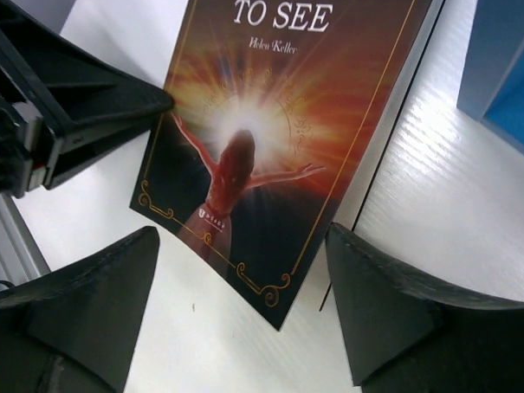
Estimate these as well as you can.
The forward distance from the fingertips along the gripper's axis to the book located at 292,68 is 0.080 m.
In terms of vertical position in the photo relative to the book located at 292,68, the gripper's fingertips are further down.
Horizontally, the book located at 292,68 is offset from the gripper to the right.
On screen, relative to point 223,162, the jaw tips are lower.
